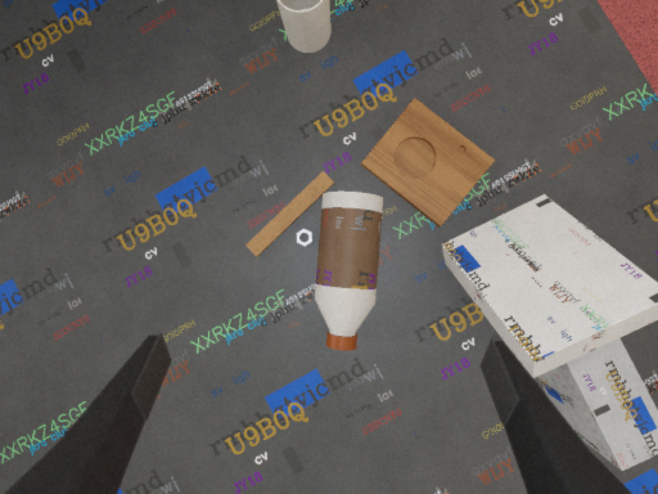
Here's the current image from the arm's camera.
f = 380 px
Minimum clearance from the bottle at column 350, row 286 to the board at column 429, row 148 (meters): 0.022
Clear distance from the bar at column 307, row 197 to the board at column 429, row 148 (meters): 0.035
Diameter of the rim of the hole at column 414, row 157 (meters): 0.044
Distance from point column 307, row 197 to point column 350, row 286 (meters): 0.114
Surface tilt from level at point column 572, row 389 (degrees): 89
